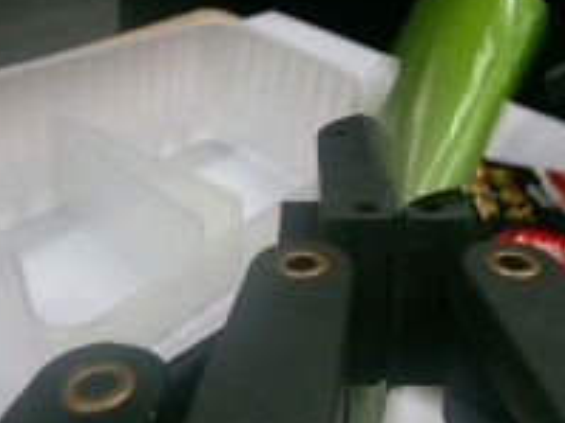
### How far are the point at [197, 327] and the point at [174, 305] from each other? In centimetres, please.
Approximately 3 centimetres

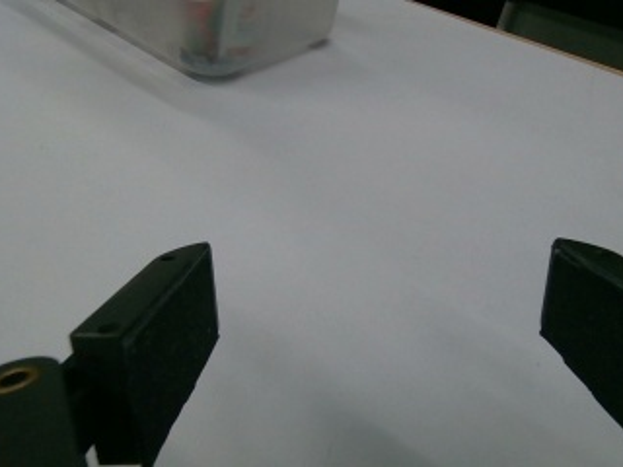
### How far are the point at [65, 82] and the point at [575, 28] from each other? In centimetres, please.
Approximately 169 centimetres

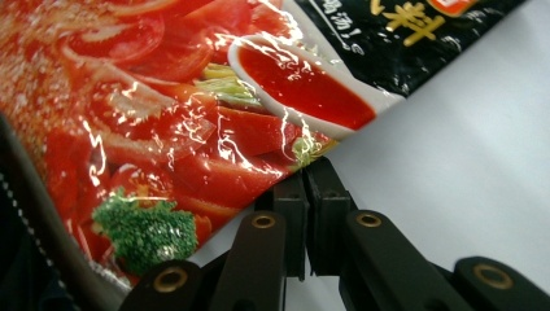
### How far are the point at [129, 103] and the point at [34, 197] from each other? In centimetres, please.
Approximately 4 centimetres

